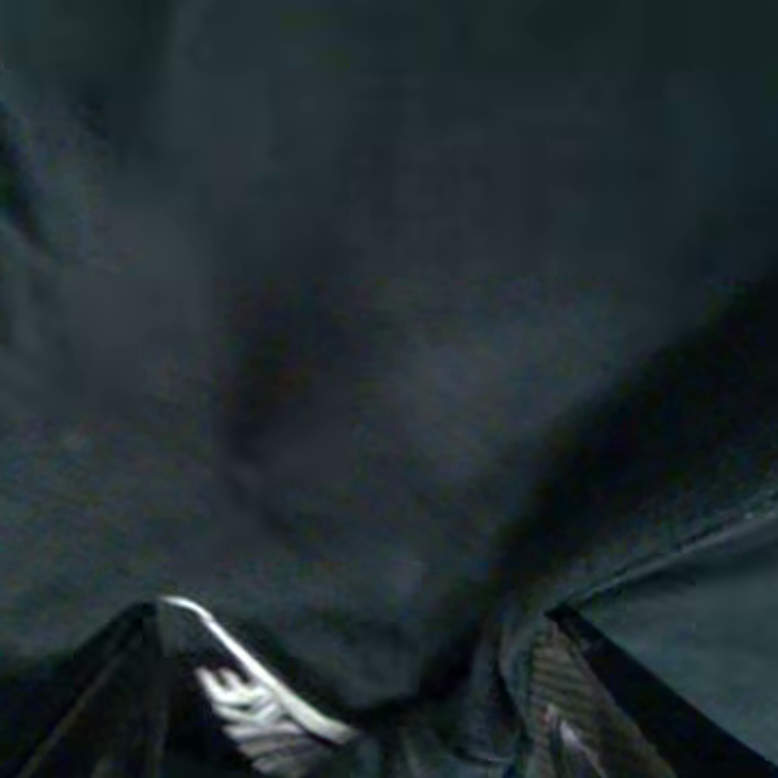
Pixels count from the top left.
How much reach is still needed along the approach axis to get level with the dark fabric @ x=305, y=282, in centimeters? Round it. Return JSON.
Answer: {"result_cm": 3}
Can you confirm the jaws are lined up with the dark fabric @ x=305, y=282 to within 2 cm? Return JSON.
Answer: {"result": false}
